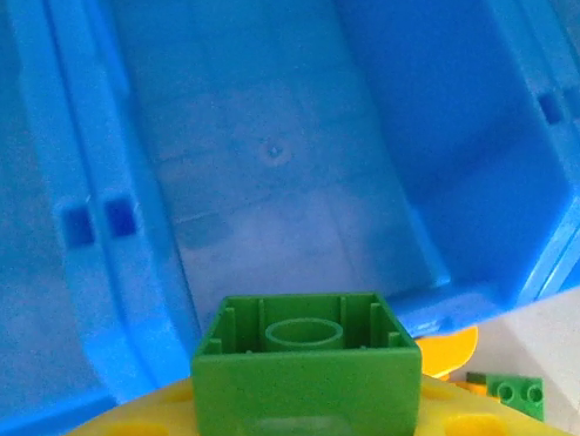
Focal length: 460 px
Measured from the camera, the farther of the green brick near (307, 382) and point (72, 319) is point (72, 319).
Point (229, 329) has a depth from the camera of 3 in.
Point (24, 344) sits 8 in from the camera.
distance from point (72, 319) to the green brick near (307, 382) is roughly 7 in
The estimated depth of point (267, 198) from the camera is 10 in.
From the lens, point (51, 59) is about 5 in away.
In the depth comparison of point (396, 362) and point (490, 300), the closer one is point (396, 362).
